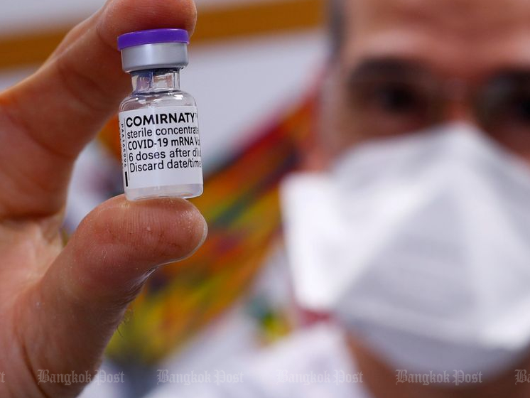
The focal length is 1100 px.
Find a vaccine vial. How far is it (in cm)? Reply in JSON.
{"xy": [158, 119], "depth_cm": 26.1}
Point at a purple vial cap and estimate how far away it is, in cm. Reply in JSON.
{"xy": [151, 38], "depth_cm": 26.2}
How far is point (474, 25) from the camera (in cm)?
45.5
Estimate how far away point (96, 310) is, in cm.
26.0
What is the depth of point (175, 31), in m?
0.262
